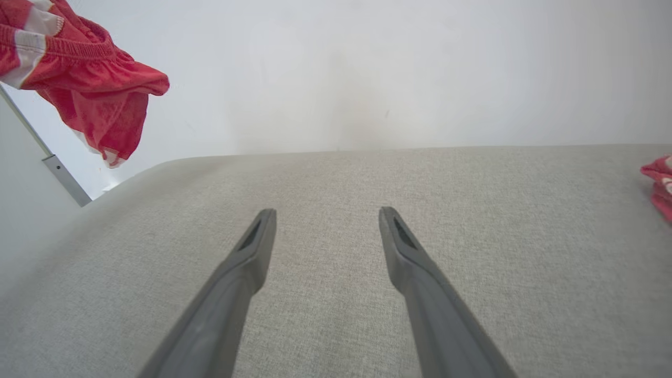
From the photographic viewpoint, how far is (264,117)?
0.652 metres

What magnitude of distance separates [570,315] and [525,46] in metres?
0.469

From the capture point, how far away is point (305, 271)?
0.223 m

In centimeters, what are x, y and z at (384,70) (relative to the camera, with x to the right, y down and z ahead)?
(9.9, -27.5, 50.9)

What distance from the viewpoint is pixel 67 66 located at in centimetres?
27.3

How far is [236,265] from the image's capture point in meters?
0.079

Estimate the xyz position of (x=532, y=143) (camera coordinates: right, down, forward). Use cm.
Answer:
(39.3, -12.8, 49.6)

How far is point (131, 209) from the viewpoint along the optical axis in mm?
404

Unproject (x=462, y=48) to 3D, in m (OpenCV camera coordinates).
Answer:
(0.228, -0.285, 0.449)

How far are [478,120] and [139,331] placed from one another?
61.0 centimetres

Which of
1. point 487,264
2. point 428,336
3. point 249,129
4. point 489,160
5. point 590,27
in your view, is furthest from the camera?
point 249,129

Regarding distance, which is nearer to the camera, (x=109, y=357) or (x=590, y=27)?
(x=109, y=357)

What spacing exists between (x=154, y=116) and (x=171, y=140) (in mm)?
81

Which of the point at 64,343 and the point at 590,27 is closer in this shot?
the point at 64,343

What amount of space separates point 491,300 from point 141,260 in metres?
0.347

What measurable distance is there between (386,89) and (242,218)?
40.3 centimetres

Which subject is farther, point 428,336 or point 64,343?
point 64,343

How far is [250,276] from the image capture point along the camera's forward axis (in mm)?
82

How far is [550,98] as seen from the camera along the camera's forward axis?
1.469 ft

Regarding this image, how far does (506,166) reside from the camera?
0.993 ft

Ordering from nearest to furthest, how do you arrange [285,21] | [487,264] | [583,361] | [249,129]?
[583,361]
[487,264]
[285,21]
[249,129]

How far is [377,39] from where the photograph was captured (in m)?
0.482

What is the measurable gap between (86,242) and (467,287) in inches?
19.00
